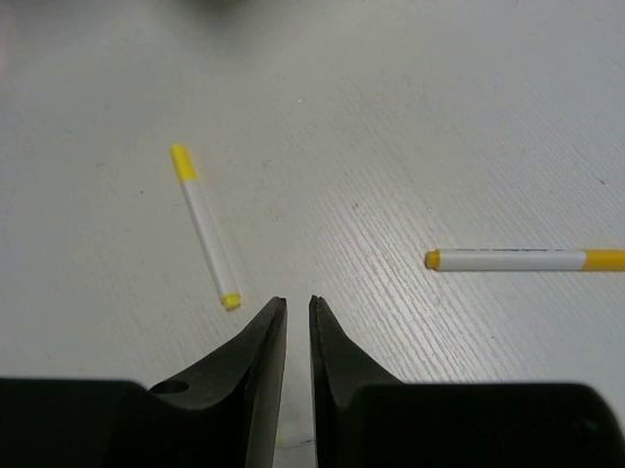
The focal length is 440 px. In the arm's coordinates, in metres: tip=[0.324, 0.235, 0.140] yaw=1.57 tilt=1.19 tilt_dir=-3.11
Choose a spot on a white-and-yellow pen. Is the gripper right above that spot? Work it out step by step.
White-and-yellow pen: at (217, 261)
Going straight down, the gripper lands at: (322, 346)
Offset right in the image ≈ -0.069 m
Offset up in the image ≈ 0.055 m
Image right, in the arm's axes = (cos(yaw), sin(yaw)) = (cos(1.57), sin(1.57)) = (0.001, 1.000)
Image up, in the arm's axes = (-sin(yaw), cos(yaw)) = (-1.000, 0.001)
Move = offset right × image right + offset up × image up = -0.069 × (0.001, 1.000) + 0.055 × (-1.000, 0.001) = (-0.055, -0.069) m
Target = tip + move = (0.324, 0.235) + (-0.055, -0.069) = (0.269, 0.166) m
Length of the move = √((-0.055)² + (-0.069)²) = 0.088 m
Lined up (within 0.02 m)? 0.088 ≥ 0.02, so no
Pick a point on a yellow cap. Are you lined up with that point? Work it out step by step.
Yellow cap: at (179, 152)
Going straight down, the gripper lands at: (322, 346)
Offset right in the image ≈ -0.101 m
Offset up in the image ≈ 0.134 m
Image right, in the arm's axes = (cos(yaw), sin(yaw)) = (cos(1.57), sin(1.57)) = (0.001, 1.000)
Image up, in the arm's axes = (-sin(yaw), cos(yaw)) = (-1.000, 0.001)
Move = offset right × image right + offset up × image up = -0.101 × (0.001, 1.000) + 0.134 × (-1.000, 0.001) = (-0.134, -0.101) m
Target = tip + move = (0.324, 0.235) + (-0.134, -0.101) = (0.190, 0.134) m
Length of the move = √((-0.134)² + (-0.101)²) = 0.168 m
Lined up (within 0.02 m)? 0.168 ≥ 0.02, so no
